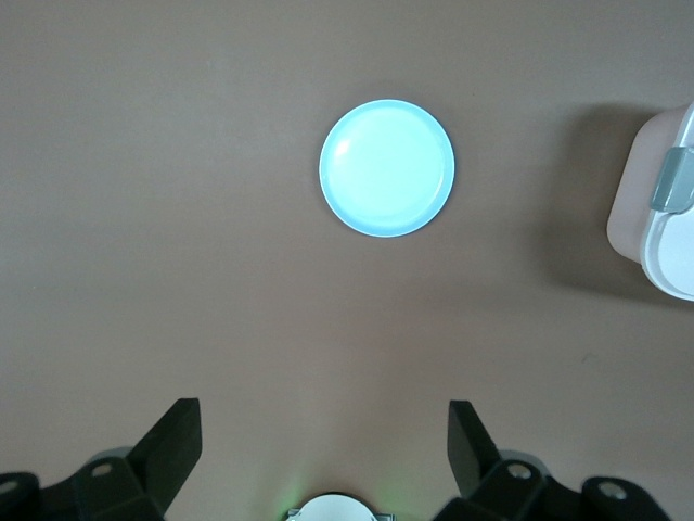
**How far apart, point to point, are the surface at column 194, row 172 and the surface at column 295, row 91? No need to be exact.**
Approximately 189 millimetres.

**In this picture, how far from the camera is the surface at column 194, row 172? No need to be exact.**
621 millimetres from the camera.

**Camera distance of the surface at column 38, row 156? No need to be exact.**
It's 635 millimetres away.

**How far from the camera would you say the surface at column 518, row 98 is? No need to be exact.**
About 562 millimetres from the camera.

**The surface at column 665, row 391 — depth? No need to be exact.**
Close to 633 millimetres.

